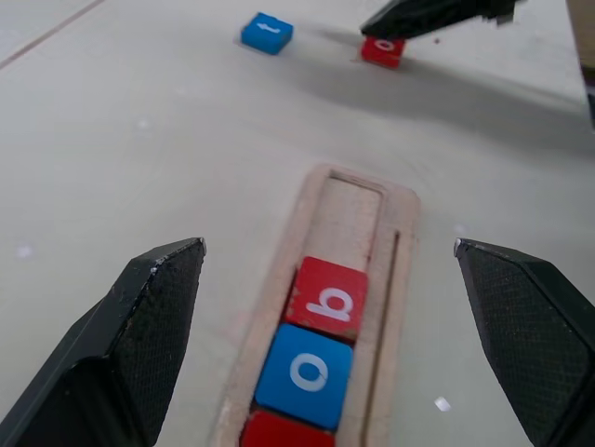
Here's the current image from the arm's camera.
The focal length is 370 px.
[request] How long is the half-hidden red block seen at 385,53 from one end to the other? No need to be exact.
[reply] 3cm.
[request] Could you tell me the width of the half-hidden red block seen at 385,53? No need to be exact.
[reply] 2cm.
